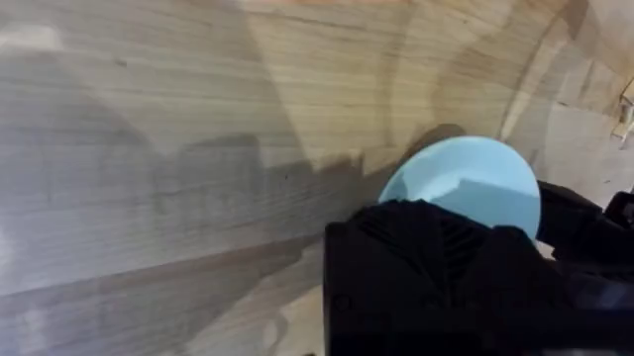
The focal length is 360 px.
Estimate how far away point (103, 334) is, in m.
0.127
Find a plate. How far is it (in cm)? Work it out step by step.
Location: (466, 179)
Opposite edges: (405, 163), (540, 196)
Apparent size = √((540 − 405)² + (196 − 163)²) = 139 px
Real size ≈ 7.4 cm
Distance from the camera = focal length × real size ÷ apparent size = 360 × 7.4 ÷ 139 = 19.2 cm
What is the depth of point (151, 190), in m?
0.118
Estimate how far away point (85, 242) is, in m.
0.111
